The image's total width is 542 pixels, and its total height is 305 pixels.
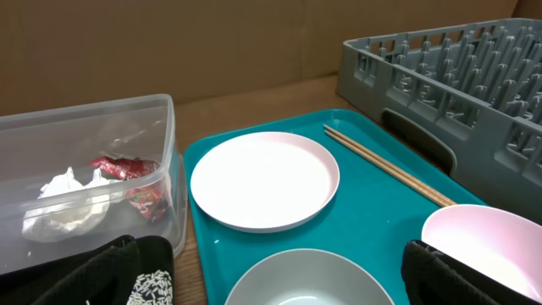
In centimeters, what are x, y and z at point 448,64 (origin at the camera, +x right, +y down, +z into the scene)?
(37.0, -18.6, 57.2)

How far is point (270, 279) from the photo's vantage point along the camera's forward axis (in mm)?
224

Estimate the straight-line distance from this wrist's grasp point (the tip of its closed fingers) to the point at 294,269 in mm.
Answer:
148

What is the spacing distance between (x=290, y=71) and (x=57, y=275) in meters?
0.62

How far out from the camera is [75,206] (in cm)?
21.6

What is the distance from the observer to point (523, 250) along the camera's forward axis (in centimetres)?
23.6

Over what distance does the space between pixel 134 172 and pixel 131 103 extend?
8.9 centimetres

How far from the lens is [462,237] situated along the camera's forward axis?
0.839ft

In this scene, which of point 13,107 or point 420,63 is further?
point 420,63

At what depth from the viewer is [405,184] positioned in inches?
13.74

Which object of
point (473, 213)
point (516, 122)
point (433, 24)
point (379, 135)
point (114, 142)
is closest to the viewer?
point (473, 213)

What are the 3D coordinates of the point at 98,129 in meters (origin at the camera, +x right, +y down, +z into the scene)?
(-0.228, -0.032, 0.359)

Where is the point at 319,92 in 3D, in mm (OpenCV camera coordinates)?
(104, -132, 599)

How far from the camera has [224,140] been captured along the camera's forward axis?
1.443ft

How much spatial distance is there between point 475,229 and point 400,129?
21.8cm

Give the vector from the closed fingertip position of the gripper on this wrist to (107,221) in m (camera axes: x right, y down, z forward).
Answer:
(-0.139, 0.024, 0.138)

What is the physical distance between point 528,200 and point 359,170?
0.575 ft

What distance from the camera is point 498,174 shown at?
0.996ft

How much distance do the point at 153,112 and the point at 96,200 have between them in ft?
0.56

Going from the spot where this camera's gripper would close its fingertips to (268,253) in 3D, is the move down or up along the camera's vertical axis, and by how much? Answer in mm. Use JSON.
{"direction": "down", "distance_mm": 68}

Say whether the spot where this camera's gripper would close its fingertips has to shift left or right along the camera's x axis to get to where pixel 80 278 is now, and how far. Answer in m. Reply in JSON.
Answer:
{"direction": "left", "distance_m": 0.046}

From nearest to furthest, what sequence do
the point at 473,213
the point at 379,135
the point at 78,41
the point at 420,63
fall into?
the point at 473,213 → the point at 379,135 → the point at 78,41 → the point at 420,63

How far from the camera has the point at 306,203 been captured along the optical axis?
32.4 cm

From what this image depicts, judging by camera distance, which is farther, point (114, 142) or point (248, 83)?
point (248, 83)

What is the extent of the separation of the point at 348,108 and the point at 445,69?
0.24m

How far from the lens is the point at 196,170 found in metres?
0.36

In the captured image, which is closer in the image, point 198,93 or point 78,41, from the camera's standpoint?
point 78,41
